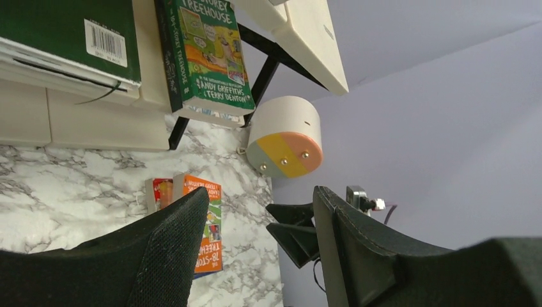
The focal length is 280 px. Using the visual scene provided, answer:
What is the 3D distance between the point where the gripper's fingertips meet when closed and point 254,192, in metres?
0.81

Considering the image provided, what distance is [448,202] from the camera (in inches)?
31.62

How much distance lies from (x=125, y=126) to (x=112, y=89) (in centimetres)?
32.4

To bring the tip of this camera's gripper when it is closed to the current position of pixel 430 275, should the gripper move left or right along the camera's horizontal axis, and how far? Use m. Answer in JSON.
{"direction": "right", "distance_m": 0.034}

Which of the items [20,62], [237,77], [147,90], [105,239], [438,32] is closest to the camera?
[105,239]

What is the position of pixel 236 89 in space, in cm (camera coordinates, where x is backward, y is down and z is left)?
(-43.6, -10.6, 5.8)

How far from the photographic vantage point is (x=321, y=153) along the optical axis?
0.87 meters

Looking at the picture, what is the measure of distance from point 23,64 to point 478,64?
1.06 metres

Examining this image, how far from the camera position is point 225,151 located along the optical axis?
2.821ft

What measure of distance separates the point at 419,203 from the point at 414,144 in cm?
18.8

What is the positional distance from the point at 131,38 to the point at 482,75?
969mm

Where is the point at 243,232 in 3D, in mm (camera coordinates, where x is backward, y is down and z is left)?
(-838, 227, 92)

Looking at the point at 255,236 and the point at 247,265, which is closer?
the point at 247,265

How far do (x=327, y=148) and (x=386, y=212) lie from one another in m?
0.31

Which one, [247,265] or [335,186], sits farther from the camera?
[335,186]

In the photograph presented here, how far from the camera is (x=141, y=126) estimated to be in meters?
0.57

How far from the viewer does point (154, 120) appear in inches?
23.78

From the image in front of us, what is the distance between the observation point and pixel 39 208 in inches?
16.06

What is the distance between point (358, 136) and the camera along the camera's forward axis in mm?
995

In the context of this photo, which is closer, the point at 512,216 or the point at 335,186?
the point at 512,216

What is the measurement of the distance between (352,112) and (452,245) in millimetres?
532

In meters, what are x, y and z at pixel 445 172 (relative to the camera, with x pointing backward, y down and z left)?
(-0.825, 0.045, -0.516)

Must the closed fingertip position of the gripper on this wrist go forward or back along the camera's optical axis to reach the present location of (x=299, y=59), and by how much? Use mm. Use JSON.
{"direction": "forward", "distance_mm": 152}

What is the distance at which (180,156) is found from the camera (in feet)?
2.25

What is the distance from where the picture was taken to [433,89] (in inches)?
35.35

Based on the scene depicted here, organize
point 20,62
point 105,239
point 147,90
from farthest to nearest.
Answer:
1. point 147,90
2. point 20,62
3. point 105,239

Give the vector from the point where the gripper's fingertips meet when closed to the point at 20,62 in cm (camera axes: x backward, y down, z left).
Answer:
(-5.0, -8.7, 17.6)
